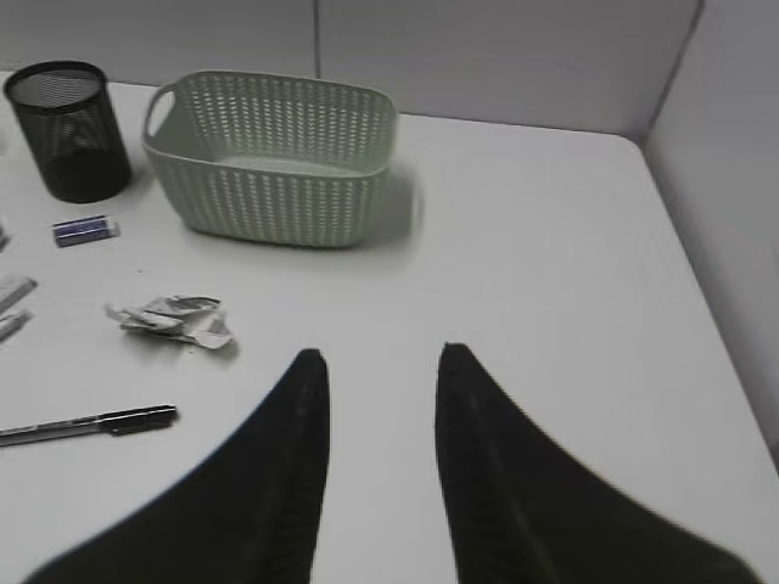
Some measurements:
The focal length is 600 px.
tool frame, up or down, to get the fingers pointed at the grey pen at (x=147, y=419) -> down
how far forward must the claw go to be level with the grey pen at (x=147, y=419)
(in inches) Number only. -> 8.9
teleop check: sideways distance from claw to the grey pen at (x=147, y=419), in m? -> 0.154 to the left
